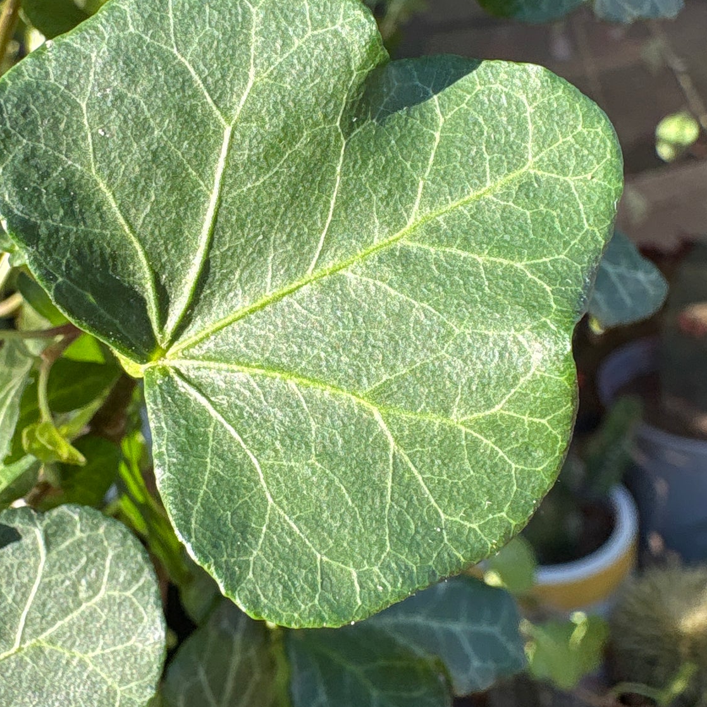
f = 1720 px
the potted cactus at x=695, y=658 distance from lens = 1.2 meters
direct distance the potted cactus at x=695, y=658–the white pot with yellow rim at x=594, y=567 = 0.1 meters
